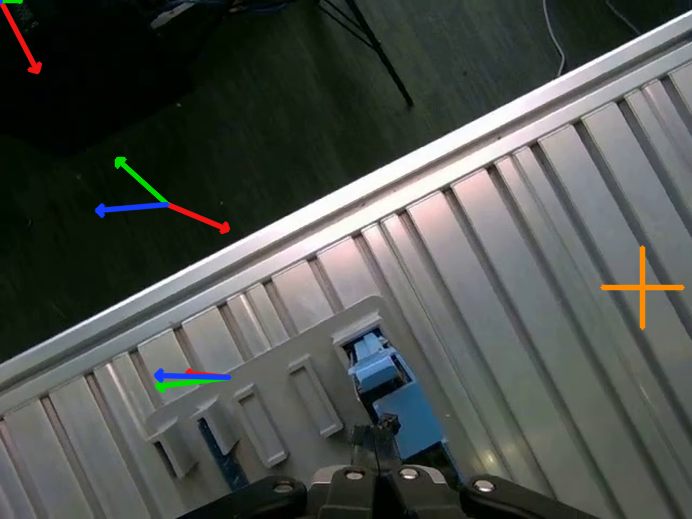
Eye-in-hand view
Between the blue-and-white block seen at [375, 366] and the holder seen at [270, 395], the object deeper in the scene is the holder.
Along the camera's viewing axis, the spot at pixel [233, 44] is 1191 millimeters out.
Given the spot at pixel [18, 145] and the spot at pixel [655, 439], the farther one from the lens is the spot at pixel [18, 145].
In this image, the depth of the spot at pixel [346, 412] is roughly 320 millimeters.
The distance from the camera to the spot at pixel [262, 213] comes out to 1156 millimeters.
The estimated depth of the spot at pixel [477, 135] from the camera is 338 millimeters.
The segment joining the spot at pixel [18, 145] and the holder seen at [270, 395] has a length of 1275 millimeters.
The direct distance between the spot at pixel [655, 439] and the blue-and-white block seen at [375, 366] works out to 285 millimeters.
